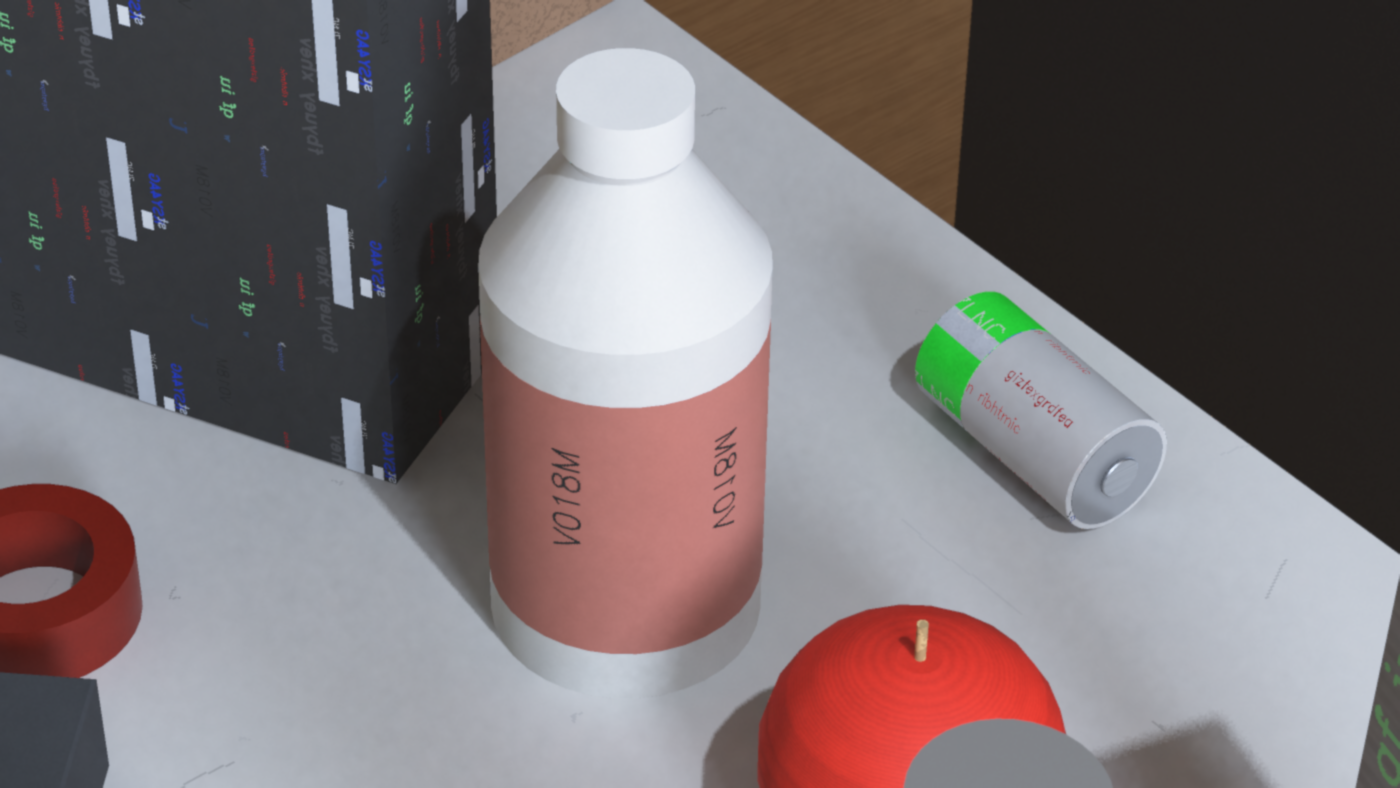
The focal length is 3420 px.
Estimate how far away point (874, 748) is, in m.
0.726
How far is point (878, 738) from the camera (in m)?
0.726
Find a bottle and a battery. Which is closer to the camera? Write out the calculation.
Bottle: pixel (625, 394), depth ≈ 75.0 cm
Battery: pixel (1040, 409), depth ≈ 84.9 cm
Comparison: 75.0 < 84.9
Closer: bottle
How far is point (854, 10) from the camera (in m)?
2.595
